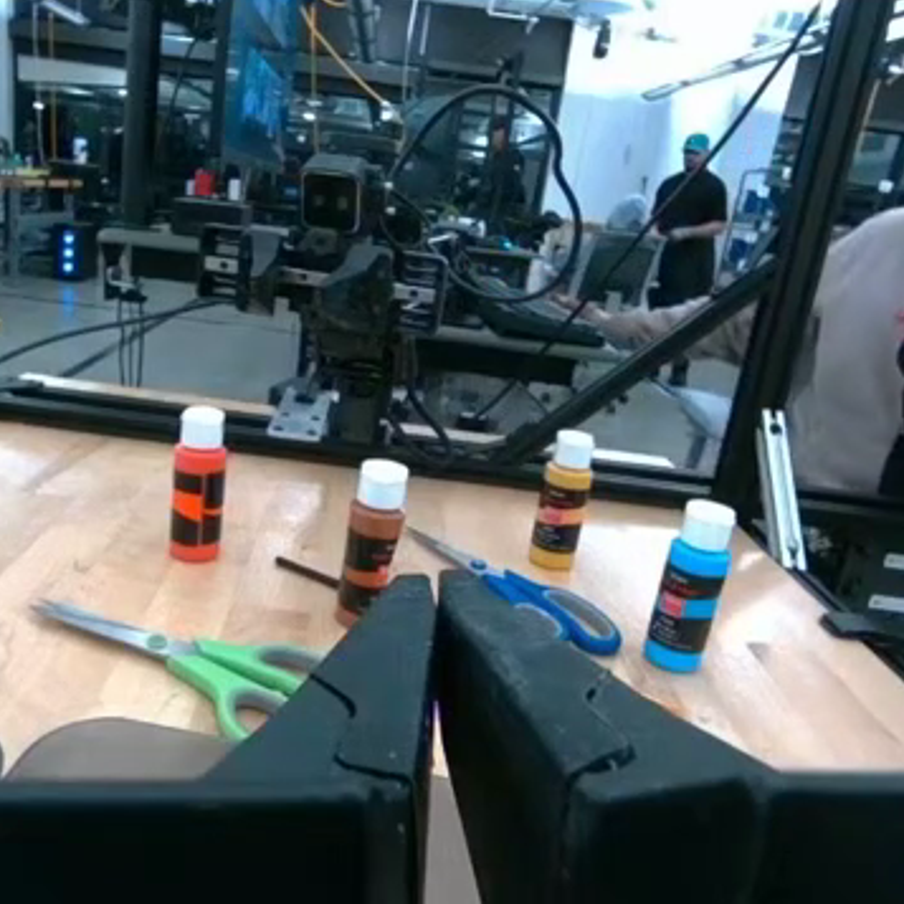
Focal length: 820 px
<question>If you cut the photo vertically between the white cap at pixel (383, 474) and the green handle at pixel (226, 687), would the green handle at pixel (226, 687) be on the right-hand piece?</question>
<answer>no</answer>
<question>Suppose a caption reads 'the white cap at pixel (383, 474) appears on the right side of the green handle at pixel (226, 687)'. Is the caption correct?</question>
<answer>yes</answer>
